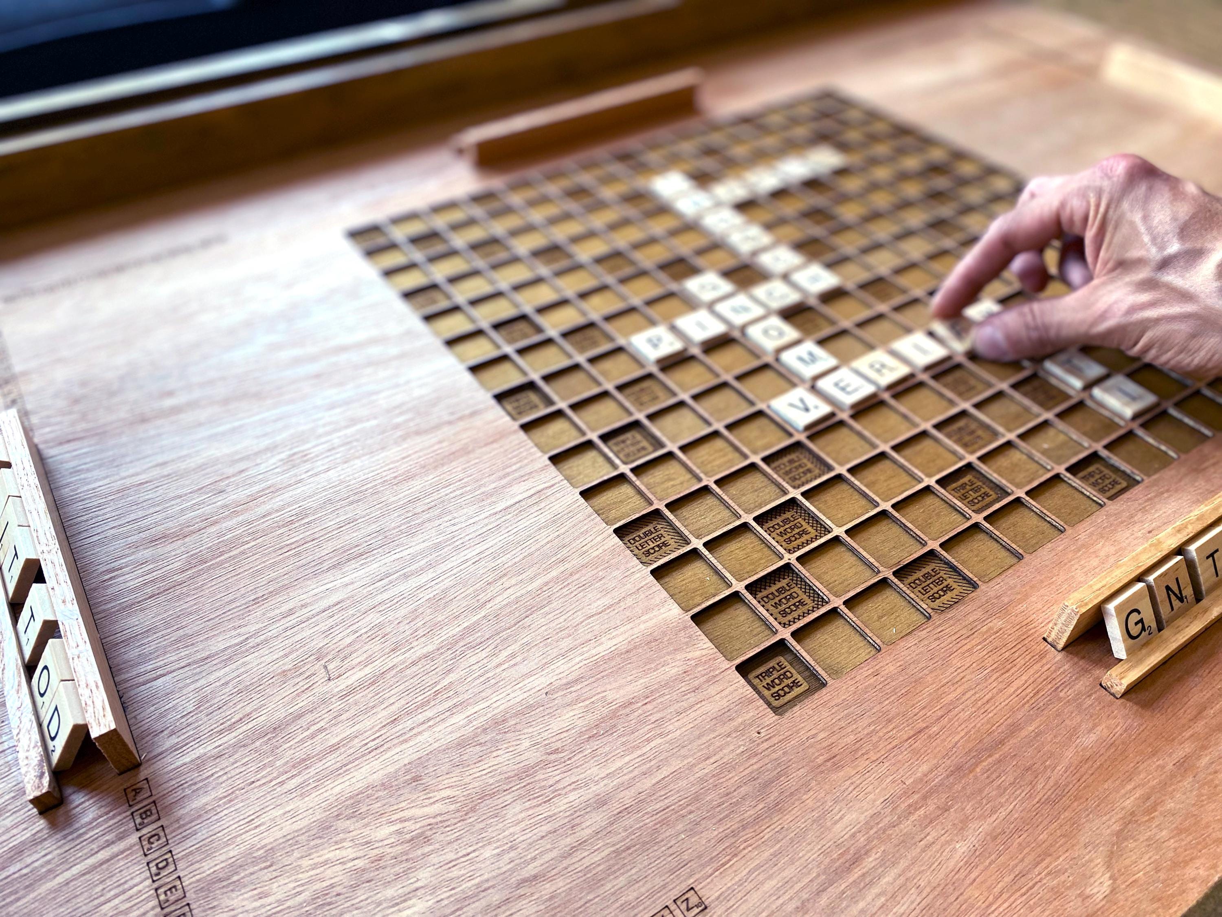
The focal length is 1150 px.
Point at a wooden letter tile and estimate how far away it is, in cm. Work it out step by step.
Location: (64, 726)
Edges: (61, 769), (67, 681)
Apparent size = sqrt((67 - 61)**2 + (769 - 681)**2) = 88 px
Actual size ~ 1.8 cm
Distance from the camera = focal length * actual size / apparent size = 1150 * 1.8 / 88 = 23.5 cm
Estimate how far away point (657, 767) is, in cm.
23.7
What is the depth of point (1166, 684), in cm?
25.4
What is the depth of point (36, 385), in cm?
31.4
